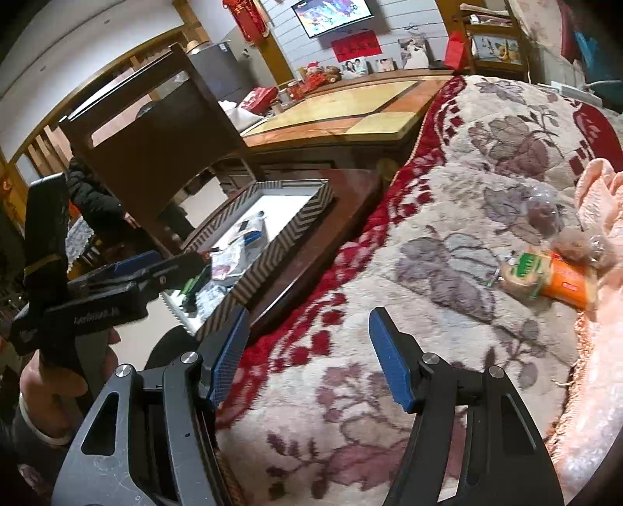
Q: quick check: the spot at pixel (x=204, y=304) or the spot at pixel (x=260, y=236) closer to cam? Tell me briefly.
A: The spot at pixel (x=204, y=304), it seems.
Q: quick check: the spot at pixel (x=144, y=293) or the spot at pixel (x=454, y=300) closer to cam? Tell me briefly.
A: The spot at pixel (x=144, y=293), it seems.
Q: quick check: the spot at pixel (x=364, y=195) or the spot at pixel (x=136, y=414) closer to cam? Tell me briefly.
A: The spot at pixel (x=136, y=414), it seems.
